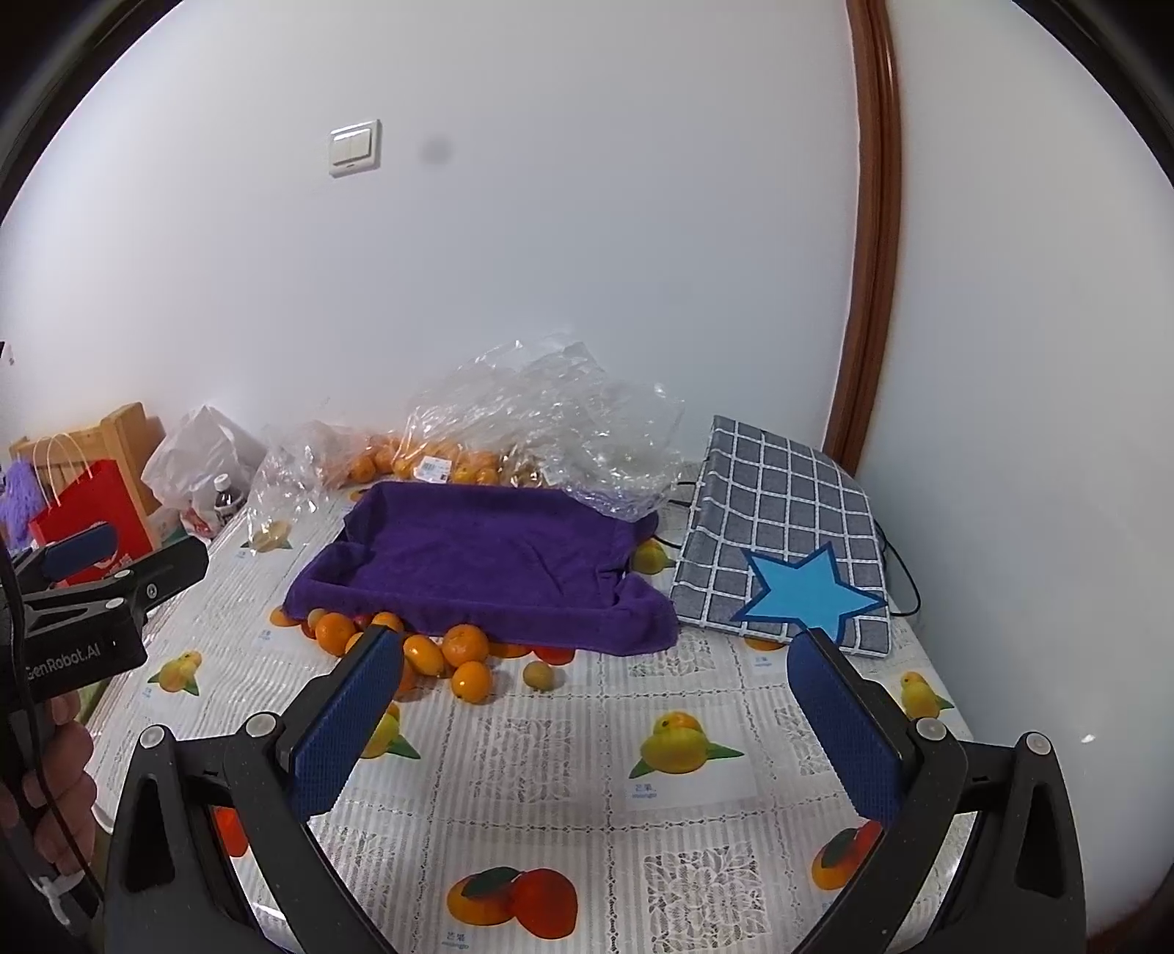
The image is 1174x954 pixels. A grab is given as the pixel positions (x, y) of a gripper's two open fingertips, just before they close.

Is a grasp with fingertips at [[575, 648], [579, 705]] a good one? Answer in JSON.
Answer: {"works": false, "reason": "misses"}

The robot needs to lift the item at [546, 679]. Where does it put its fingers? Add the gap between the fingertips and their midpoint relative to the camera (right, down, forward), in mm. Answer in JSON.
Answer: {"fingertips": [[507, 675], [569, 680]], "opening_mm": 53, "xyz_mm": [-47, 150, 360]}

